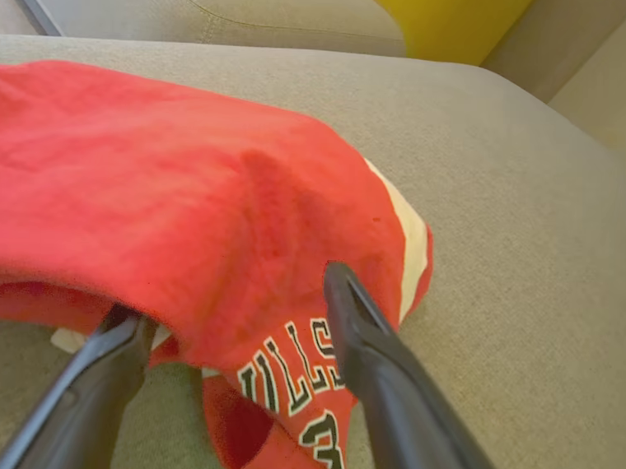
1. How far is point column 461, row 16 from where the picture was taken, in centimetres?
87.1 centimetres.
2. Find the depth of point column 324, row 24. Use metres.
It's 0.634 metres away.
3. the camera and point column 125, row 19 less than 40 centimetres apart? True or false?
false
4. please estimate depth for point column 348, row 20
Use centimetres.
Close to 67.9 centimetres.
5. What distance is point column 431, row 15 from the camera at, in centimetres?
Roughly 86.7 centimetres from the viewpoint.
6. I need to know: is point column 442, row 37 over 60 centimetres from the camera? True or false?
true
